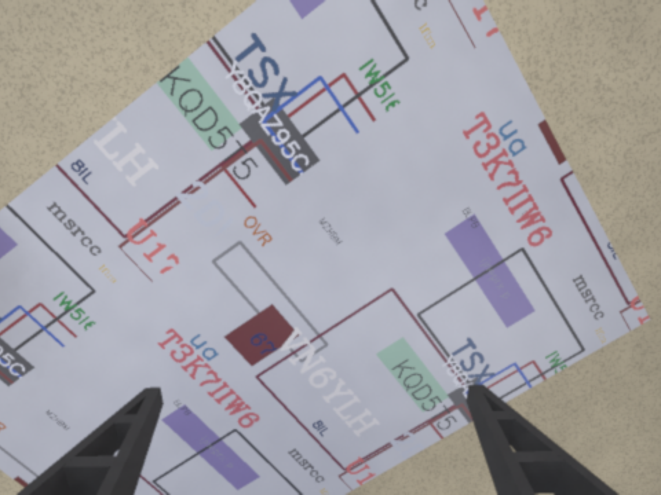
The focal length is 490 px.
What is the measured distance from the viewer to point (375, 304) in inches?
8.52

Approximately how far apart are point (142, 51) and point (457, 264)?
0.151 metres

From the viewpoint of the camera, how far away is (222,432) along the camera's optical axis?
237 mm

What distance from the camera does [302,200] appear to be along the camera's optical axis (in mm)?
197

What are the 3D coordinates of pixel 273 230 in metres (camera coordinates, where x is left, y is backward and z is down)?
(0.024, -0.201, -0.007)

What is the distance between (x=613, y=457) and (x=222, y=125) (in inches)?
10.15

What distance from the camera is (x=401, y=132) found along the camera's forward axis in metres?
0.190

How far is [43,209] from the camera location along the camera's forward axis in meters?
0.191

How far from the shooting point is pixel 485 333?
226 millimetres

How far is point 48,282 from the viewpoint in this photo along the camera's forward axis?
0.203m

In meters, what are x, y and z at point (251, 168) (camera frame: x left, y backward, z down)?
(0.031, -0.191, -0.031)

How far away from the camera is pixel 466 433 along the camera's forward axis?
24.7 centimetres

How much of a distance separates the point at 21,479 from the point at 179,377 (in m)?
0.102

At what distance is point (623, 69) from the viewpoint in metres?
0.187

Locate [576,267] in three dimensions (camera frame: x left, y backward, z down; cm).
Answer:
(-10.8, -21.6, 0.9)
